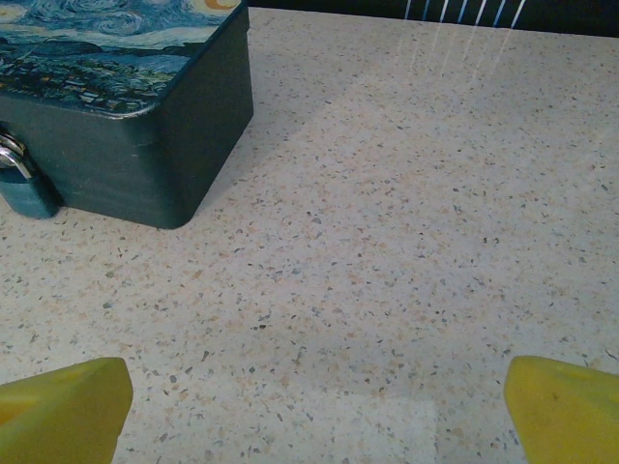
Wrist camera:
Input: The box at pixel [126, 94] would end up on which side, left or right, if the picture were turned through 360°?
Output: Left
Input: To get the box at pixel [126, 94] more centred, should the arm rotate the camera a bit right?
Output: No
